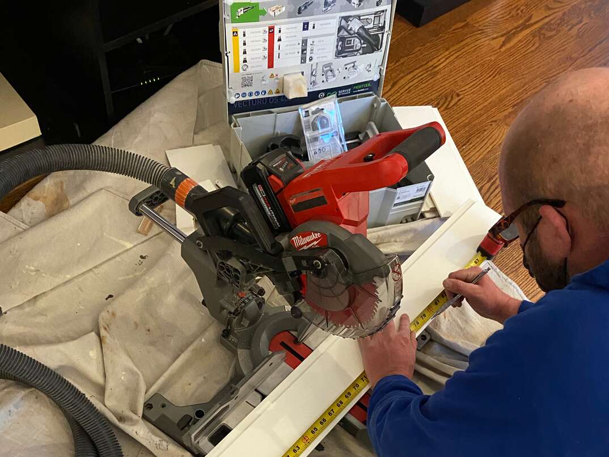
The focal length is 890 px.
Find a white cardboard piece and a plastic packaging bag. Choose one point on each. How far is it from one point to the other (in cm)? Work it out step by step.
White cardboard piece: at (442, 163), depth ≈ 202.6 cm
Plastic packaging bag: at (322, 129), depth ≈ 191.4 cm
Offset in the image plane ≈ 28.1 cm
Depth offset = 202.6 - 191.4 = 11.2 cm
Distance = √(offset in the image plane² + depth offset²) = √(28.1² + 11.2²) = 30.2 cm
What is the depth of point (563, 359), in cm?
122.2
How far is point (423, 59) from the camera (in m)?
2.437
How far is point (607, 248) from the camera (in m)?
1.290
